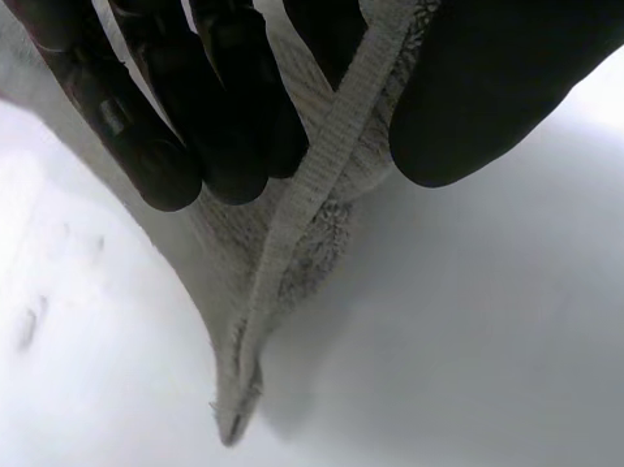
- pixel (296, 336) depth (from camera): 198 mm.
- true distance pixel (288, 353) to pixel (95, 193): 122 mm.
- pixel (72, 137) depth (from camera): 242 mm.
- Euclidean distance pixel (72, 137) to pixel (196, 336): 116 mm.
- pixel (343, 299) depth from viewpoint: 195 mm.
